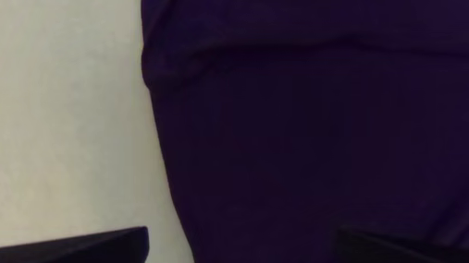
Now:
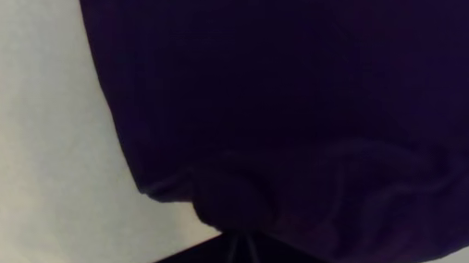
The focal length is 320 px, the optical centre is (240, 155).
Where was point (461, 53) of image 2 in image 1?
[454, 137]
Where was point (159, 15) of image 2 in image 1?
[213, 117]
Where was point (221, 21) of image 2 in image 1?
[260, 124]
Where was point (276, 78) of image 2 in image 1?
[301, 170]
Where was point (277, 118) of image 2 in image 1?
[302, 201]
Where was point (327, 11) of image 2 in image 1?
[340, 115]
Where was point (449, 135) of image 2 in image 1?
[448, 209]
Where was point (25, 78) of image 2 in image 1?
[100, 155]
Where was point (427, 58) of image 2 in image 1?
[425, 146]
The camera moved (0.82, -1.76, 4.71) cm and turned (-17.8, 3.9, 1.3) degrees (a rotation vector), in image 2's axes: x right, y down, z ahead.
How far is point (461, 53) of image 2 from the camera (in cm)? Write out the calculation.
Same point in image 1: (454, 137)
Lens distortion: too large to triangulate
Estimated depth ≈ 20.1 cm
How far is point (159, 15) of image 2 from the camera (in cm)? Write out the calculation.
Same point in image 1: (213, 117)
Lens distortion: too large to triangulate
Estimated depth ≈ 15.4 cm
